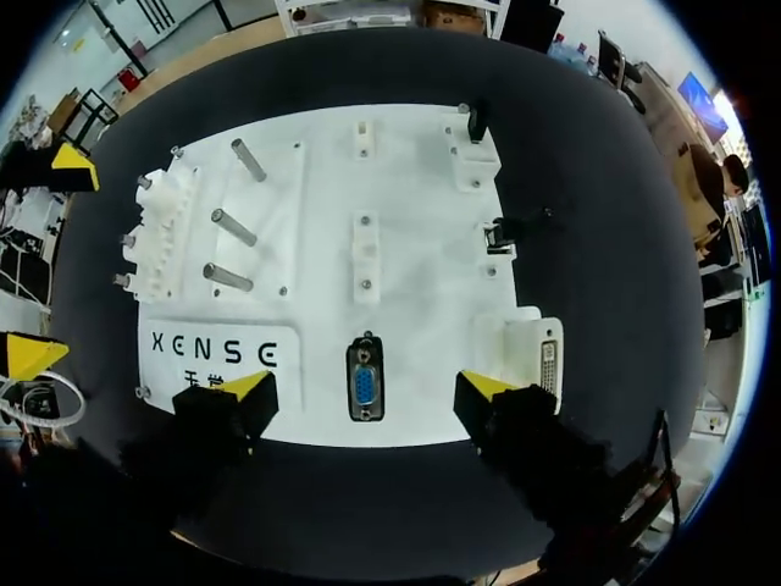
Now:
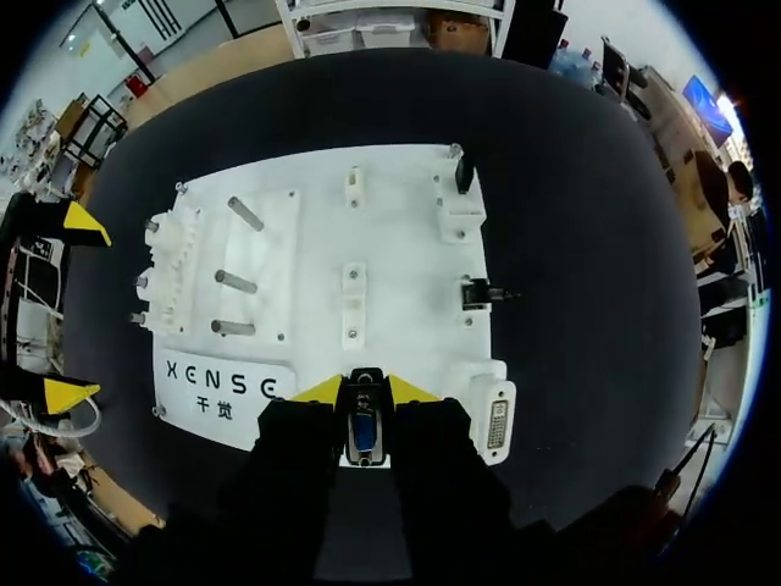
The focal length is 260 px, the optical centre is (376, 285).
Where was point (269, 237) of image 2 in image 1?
[271, 188]
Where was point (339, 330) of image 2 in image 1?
[351, 282]
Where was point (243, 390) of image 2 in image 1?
[237, 358]
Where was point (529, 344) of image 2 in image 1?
[549, 299]
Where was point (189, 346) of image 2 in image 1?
[178, 312]
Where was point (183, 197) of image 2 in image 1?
[179, 160]
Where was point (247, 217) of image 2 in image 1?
[249, 165]
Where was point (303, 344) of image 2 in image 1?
[308, 300]
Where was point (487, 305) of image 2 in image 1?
[512, 249]
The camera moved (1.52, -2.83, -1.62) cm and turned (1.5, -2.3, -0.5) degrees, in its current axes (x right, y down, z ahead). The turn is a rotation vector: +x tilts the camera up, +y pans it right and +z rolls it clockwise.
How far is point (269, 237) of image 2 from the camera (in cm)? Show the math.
In image 1: (271, 188)
Lens distortion: too large to triangulate
Estimated depth ≈ 18.4 cm
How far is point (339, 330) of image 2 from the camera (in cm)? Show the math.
In image 1: (351, 282)
Lens distortion: small
Corrected for the turn = (351, 282) rotated by (-1.5, 2.3, 0.5) degrees = (361, 289)
Disparity in y = 289 − 330 = -41 px
Pixels from centre = 289 − 285 = 4 px
Depth = (focal length × move down − pixels from centre × move ahead) / disparity = (260 × (-2.83) − 4 × (-1.62)) / (-41) = (-735.8 − (-6.48)) / (-41) = -729.32 / (-41) = 17.8 cm
